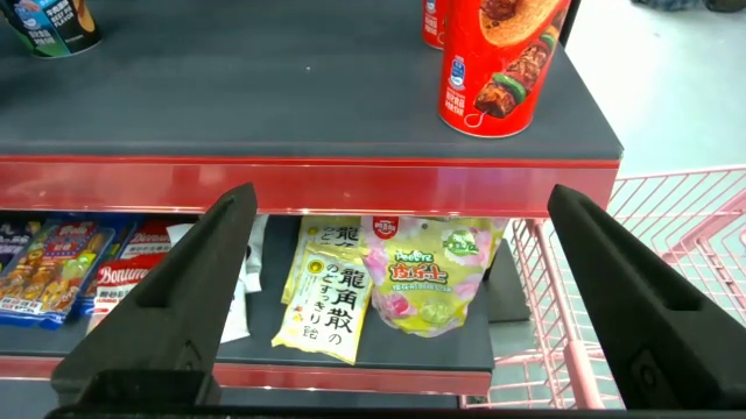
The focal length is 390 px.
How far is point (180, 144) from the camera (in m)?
0.26
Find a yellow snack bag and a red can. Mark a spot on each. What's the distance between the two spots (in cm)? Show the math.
Yellow snack bag: pixel (426, 255), depth ≈ 50.0 cm
Red can: pixel (501, 30), depth ≈ 20.1 cm
Offset across the image ≈ 15.4 cm
Depth offset = 50.0 − 20.1 = 29.9 cm
Straight-line distance = √(offset across the image² + depth offset²) = √(15.4² + 29.9²) = 33.6 cm
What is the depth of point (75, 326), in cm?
62.0
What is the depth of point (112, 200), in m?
0.27
